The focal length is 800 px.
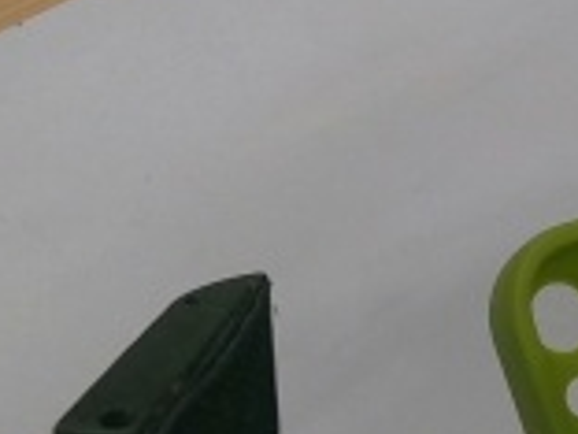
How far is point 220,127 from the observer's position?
1.076 ft

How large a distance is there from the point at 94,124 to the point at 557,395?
0.826ft

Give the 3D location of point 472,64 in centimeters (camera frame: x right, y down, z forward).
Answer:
(7.6, -6.3, 32.7)

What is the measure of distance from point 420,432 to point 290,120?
0.458 ft

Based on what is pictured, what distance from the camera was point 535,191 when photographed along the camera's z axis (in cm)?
28.3

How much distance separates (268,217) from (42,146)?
98mm

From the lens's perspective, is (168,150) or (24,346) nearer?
(24,346)

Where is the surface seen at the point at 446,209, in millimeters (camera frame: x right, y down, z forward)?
(57, -3, 285)

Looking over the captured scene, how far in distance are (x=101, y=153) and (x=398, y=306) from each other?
135mm

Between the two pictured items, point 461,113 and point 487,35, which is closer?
point 461,113

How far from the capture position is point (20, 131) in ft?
1.127

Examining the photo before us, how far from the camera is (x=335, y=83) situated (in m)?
0.333

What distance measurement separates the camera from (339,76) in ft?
1.099

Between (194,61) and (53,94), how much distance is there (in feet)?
0.188

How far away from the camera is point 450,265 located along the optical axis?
0.271m

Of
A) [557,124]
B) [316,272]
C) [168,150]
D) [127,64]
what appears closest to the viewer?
[316,272]

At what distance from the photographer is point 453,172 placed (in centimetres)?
29.5

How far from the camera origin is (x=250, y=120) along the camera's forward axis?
327 millimetres

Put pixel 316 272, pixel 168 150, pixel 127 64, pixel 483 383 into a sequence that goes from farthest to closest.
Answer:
pixel 127 64, pixel 168 150, pixel 316 272, pixel 483 383

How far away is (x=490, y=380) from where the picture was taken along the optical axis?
0.796ft

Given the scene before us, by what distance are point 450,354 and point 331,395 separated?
0.130 feet

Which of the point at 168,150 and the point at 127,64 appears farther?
the point at 127,64

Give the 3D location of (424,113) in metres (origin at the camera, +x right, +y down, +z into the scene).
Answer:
(0.054, -0.041, 0.315)
